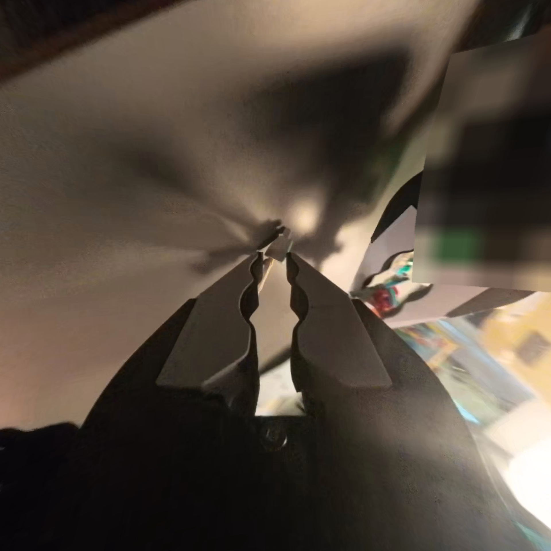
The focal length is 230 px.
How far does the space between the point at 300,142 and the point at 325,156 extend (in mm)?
23

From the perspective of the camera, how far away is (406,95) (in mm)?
137

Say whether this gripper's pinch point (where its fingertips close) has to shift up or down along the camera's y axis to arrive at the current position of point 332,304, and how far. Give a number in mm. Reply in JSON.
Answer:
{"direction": "down", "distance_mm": 25}

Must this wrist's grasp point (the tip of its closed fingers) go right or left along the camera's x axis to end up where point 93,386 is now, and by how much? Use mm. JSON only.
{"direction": "left", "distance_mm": 117}

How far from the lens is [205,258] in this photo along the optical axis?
134 millimetres

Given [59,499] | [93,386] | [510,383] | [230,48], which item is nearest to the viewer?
[59,499]

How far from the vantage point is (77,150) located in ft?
0.239

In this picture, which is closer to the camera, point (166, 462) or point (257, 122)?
point (166, 462)

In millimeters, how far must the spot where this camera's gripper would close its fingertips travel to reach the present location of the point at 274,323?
115

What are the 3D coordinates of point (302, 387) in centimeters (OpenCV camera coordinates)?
(0.9, 3.7, 7.6)

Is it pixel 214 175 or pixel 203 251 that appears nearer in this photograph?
pixel 214 175

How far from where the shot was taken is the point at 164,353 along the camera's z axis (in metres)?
0.073

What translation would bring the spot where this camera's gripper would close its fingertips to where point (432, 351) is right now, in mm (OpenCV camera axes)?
(375, 194, 399)

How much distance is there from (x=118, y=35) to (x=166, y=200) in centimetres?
4.9

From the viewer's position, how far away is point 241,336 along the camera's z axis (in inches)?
3.11

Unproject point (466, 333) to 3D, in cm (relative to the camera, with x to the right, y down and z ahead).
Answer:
(90.5, 27.2, 109.4)

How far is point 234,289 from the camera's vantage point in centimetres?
10.1

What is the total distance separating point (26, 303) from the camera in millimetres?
94

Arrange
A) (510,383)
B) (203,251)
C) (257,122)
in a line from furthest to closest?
(510,383) > (203,251) > (257,122)

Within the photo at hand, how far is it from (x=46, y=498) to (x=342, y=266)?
0.893 ft

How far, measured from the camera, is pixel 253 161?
0.360 ft

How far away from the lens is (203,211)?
112 mm

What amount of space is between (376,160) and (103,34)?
0.157 m

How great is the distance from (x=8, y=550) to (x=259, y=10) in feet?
0.867

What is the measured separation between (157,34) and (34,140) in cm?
4.6

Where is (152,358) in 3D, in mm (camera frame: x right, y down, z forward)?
(-38, 26, 72)

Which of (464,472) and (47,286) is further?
(47,286)
